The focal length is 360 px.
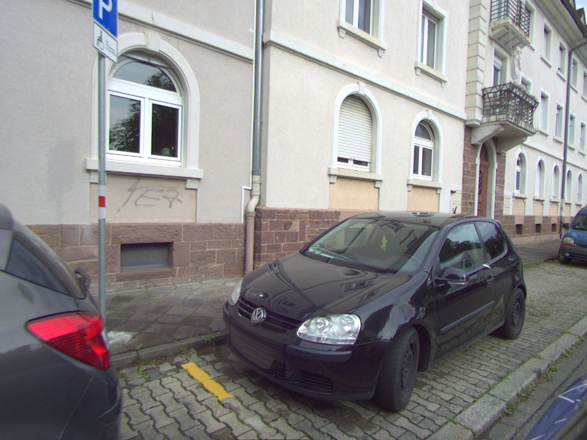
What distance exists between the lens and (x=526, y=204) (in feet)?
52.7

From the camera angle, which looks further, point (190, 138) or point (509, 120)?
point (509, 120)

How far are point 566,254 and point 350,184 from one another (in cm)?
793

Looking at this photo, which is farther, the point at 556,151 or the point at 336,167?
the point at 556,151

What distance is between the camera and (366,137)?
8593 millimetres

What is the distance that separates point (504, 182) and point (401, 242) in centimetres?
1163

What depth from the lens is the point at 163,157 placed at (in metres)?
5.68

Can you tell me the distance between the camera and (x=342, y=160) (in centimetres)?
820

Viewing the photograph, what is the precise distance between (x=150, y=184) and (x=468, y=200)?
403 inches

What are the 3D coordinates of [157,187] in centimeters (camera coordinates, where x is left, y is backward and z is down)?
(208, -548, -48)

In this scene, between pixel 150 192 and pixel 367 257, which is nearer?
pixel 367 257

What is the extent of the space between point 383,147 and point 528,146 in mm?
10576

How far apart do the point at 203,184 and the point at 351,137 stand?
378cm

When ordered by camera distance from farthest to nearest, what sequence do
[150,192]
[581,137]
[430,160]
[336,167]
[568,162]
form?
[581,137] → [568,162] → [430,160] → [336,167] → [150,192]

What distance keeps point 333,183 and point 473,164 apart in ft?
21.7

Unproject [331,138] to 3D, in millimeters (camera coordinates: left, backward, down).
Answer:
(-772, -7530, -1628)

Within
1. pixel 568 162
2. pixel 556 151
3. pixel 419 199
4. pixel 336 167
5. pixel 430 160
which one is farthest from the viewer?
pixel 568 162

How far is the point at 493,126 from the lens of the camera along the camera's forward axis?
11604 mm

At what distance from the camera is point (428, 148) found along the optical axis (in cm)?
1102

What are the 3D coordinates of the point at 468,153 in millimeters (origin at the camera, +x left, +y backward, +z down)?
(-5612, -11950, -2074)

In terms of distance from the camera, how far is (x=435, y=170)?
10.8 metres

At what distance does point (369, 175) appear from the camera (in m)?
8.39

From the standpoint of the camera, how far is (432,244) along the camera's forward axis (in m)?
3.42
